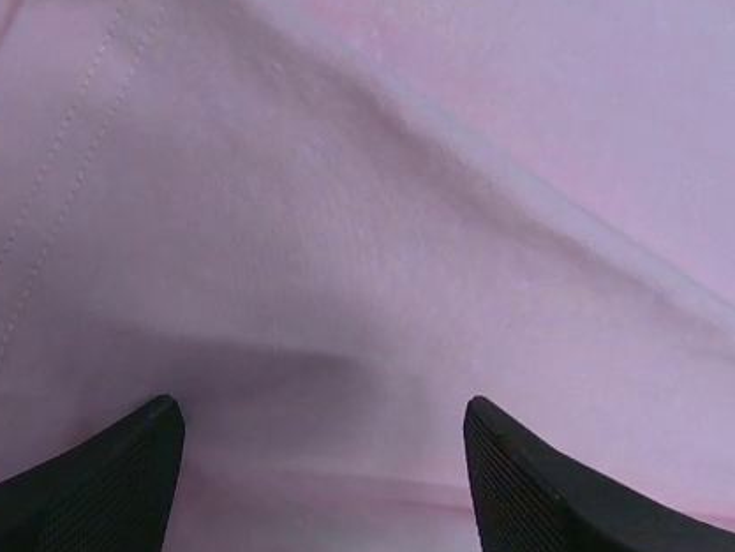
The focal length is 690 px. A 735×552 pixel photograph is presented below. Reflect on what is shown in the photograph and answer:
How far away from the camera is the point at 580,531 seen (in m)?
0.077

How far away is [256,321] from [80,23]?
7.1cm

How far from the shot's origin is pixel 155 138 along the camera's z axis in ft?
0.475

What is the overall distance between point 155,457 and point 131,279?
0.129 ft

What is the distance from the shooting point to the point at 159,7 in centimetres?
14.3

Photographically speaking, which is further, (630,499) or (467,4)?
(467,4)

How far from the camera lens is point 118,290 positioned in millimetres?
144

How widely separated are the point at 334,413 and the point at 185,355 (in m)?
0.039

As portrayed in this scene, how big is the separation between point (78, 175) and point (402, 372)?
8.8 centimetres

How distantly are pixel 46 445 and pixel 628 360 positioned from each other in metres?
0.159

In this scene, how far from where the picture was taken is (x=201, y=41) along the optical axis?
0.147m

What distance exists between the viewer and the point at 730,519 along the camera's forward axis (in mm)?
233

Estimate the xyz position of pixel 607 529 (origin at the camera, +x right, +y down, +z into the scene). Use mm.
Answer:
(27, 29, 77)

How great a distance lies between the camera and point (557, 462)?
103mm

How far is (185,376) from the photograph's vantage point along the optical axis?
0.151 m

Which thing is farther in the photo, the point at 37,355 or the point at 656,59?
the point at 656,59

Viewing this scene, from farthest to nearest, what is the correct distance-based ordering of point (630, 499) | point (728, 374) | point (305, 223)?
point (728, 374) → point (305, 223) → point (630, 499)

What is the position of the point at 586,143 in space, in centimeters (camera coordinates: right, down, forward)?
(5.9, -3.6, 19.1)

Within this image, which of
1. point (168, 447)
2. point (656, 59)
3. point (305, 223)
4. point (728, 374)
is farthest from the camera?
point (728, 374)

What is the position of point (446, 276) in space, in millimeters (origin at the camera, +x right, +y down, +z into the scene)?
(20, 0, 177)

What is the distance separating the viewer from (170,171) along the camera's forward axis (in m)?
0.146

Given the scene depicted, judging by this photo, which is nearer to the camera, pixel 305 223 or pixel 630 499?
pixel 630 499

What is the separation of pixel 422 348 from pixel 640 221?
7.8 centimetres
